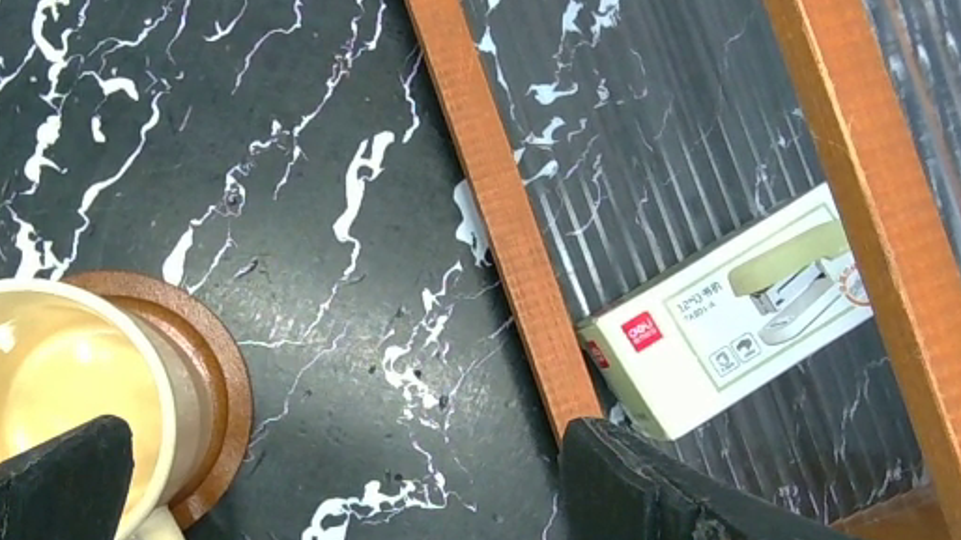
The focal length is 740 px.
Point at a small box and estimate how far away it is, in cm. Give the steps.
Location: (731, 312)
Endpoints: (700, 256), (772, 379)
Size in pixels = sqrt((772 - 700)**2 + (379 - 256)**2) = 143 px
True size ~ 5.5 cm
Depth = focal length * true size / size in pixels = 740 * 5.5 / 143 = 28.5 cm
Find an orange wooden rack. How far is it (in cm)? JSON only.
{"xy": [488, 154], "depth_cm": 29.8}
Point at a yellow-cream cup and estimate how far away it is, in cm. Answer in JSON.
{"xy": [10, 397], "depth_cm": 26.3}
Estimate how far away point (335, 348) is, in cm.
30.9
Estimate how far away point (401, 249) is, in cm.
31.5
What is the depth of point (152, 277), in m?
0.301
